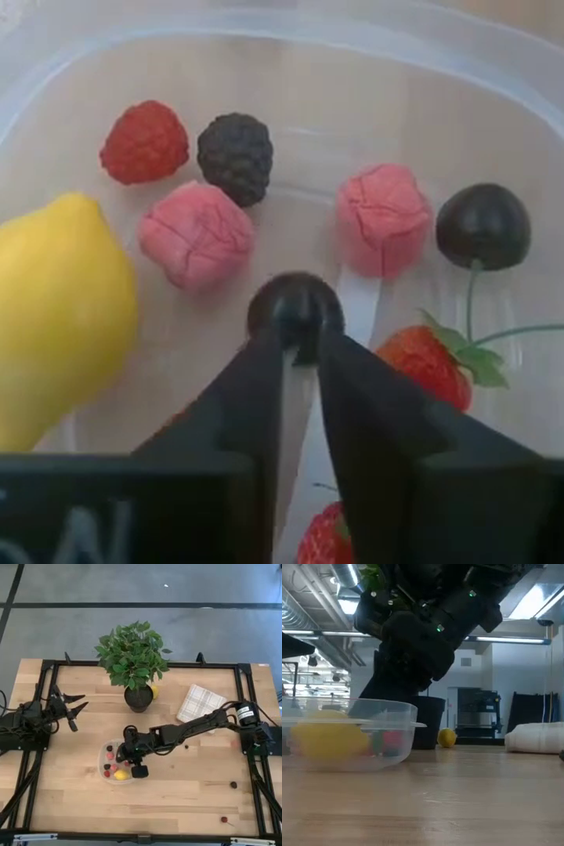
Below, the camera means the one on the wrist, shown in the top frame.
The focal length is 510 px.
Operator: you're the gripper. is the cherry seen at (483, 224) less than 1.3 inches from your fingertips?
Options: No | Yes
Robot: No
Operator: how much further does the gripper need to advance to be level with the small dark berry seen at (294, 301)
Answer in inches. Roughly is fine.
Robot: 1 inch
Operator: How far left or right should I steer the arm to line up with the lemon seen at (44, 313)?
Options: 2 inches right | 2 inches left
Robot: 2 inches left
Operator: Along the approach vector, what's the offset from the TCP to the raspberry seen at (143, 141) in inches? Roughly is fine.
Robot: 2 inches
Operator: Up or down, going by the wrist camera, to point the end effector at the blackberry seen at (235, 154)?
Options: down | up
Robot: up
